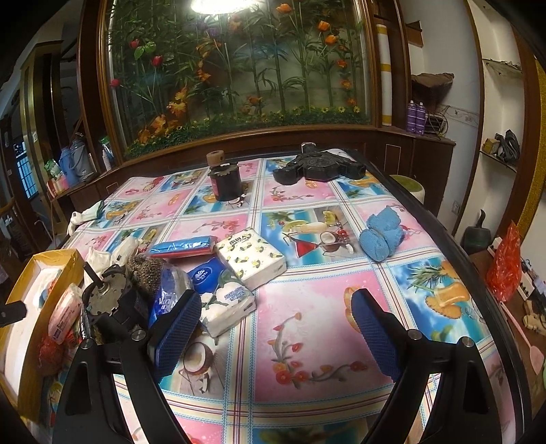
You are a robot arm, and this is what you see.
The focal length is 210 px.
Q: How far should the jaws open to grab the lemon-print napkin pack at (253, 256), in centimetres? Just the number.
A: 5
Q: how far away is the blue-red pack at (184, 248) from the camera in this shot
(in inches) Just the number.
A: 8
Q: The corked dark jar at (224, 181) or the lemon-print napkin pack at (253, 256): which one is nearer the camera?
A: lemon-print napkin pack
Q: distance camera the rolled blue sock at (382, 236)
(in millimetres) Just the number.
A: 204
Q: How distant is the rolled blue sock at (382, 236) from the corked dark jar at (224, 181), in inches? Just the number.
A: 11
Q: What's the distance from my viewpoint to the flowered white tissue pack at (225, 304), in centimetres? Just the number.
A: 17
